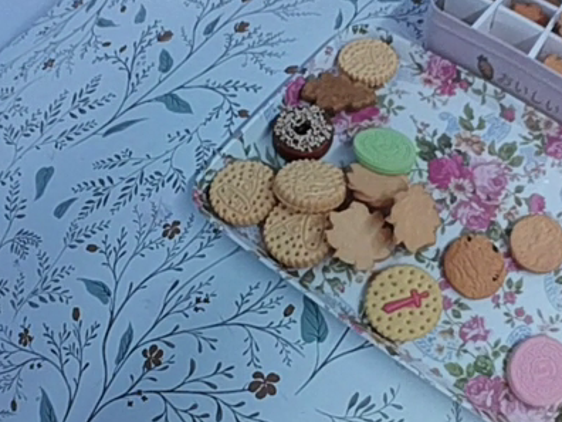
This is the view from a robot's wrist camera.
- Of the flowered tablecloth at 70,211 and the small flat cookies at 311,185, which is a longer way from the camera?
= flowered tablecloth
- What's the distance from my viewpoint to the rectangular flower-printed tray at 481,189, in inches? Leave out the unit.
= 12.4
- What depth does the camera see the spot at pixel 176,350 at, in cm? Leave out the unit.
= 29.9
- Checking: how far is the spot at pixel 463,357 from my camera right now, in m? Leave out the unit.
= 0.270
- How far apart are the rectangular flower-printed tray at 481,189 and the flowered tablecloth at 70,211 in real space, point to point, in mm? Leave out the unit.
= 308
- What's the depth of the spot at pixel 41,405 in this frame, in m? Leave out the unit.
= 0.292
